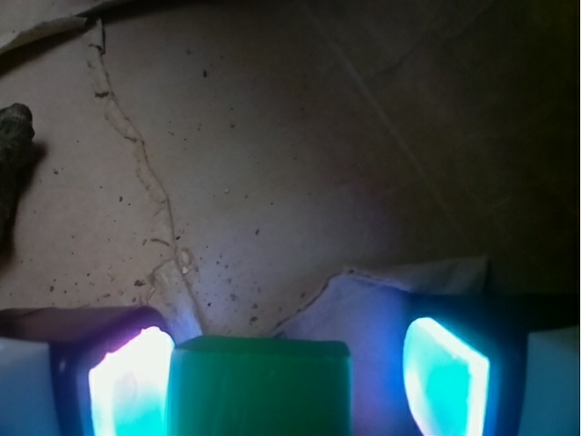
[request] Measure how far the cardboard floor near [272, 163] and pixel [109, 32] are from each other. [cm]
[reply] 7.0 centimeters
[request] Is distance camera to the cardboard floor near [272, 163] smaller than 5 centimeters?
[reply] no
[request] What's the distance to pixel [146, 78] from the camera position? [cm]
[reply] 9.2 centimeters
